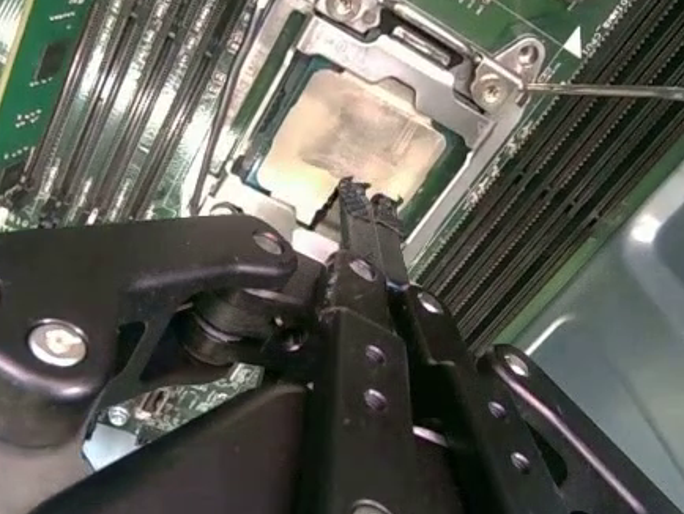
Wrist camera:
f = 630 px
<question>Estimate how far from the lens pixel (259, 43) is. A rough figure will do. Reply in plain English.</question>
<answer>Pixel (259, 43) sits about 16 centimeters away.</answer>
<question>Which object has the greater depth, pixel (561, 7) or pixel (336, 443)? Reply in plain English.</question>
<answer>Pixel (561, 7) lies farther out.</answer>
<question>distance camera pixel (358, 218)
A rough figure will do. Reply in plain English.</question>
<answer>15 centimeters.</answer>
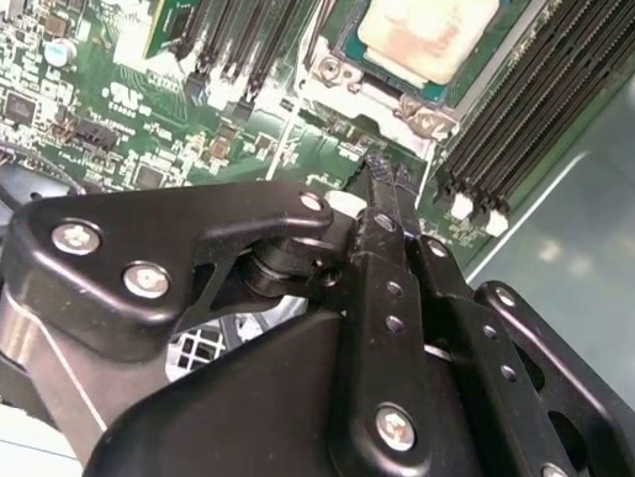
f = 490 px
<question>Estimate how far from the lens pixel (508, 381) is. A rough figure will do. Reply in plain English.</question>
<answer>Pixel (508, 381) sits about 8 centimeters away.</answer>
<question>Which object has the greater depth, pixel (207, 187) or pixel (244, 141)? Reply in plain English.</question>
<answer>Pixel (244, 141) lies farther out.</answer>
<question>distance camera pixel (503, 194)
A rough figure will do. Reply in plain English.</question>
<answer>23 centimeters.</answer>
